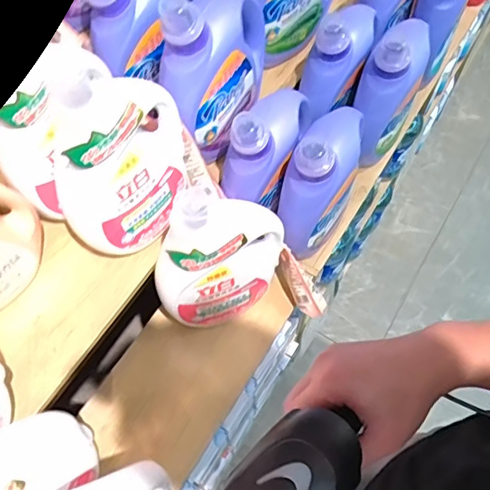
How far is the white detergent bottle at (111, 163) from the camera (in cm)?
68.0
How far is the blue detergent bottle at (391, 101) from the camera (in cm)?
90.7
